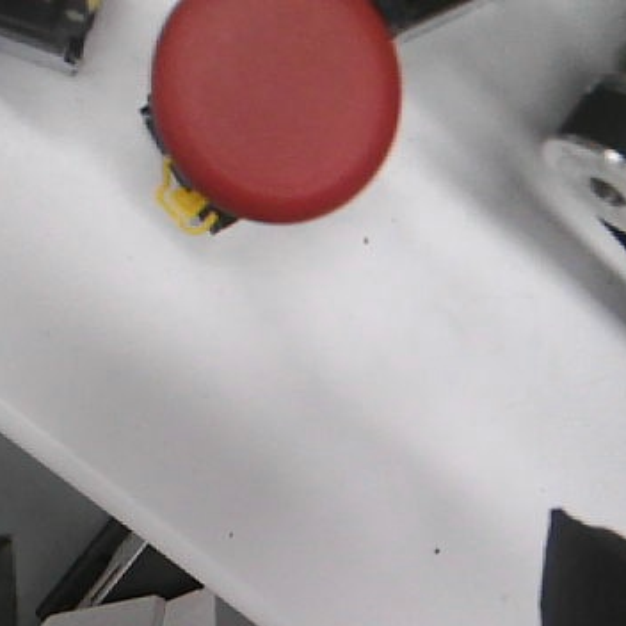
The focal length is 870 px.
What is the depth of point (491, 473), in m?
0.224
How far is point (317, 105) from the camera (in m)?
0.131
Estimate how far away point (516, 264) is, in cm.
21.6
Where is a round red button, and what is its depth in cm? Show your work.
Position in the image: (274, 93)
Edges: (152, 111), (399, 111)
Size in pixels = 399 − 152 = 247 px
True size ≈ 3.8 cm
Distance from the camera = focal length × true size / size in pixels = 870 × 3.8 / 247 = 13.4 cm
